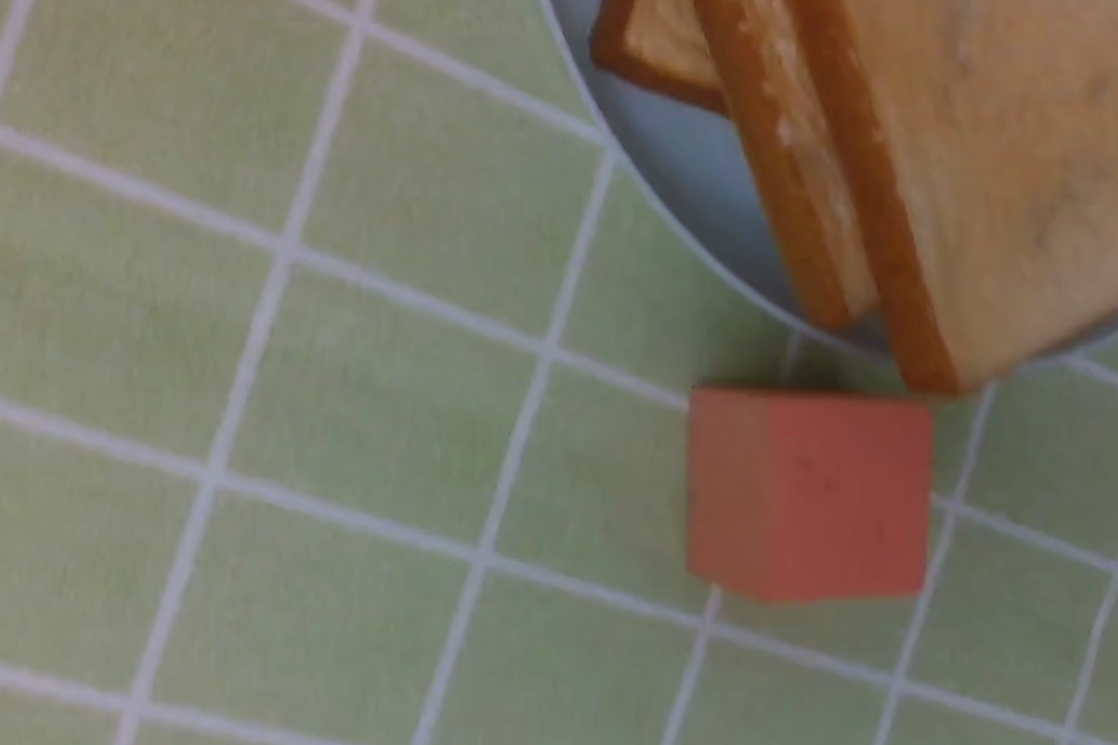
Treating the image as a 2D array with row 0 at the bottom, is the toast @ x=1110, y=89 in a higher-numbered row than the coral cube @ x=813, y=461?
Yes.
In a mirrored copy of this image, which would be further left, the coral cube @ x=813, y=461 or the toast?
The toast.
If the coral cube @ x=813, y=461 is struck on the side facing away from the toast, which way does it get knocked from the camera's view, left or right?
Right.
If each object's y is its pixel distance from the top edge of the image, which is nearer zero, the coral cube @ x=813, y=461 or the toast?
The toast.
